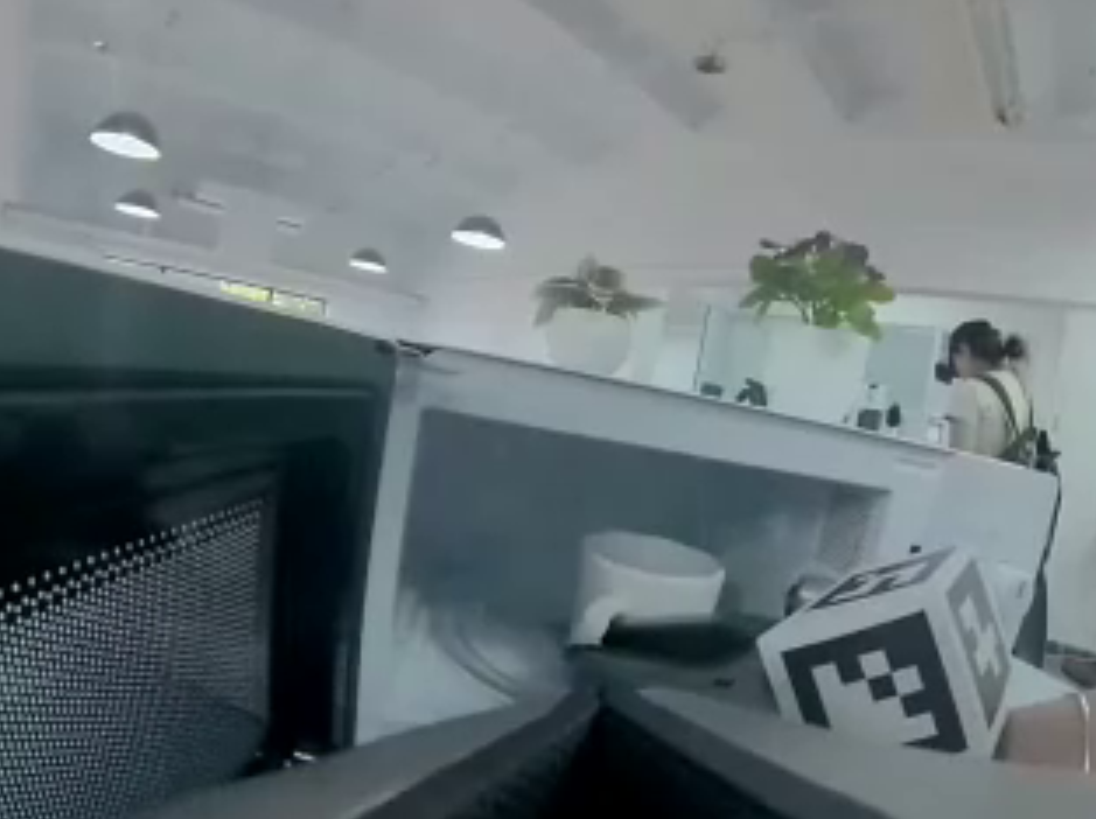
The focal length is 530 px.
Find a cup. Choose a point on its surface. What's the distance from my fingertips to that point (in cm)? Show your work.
Where the fingertips would meet: at (627, 660), depth ~ 11.0 cm
Cup: at (653, 579), depth ~ 30.9 cm
Ahead = object depth - fingertip depth = 30.9 - 11.0 = 19.9 cm
Right of the fingertips ~ 2.9 cm
Down from the fingertips ~ 4.4 cm
Total distance = sqrt(ahead**2 + right**2 + down**2) = sqrt(19.9**2 + 2.9**2 + 4.4**2) = 20.6 cm
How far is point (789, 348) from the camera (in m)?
0.366
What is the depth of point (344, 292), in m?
5.608
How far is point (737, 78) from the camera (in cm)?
344.8
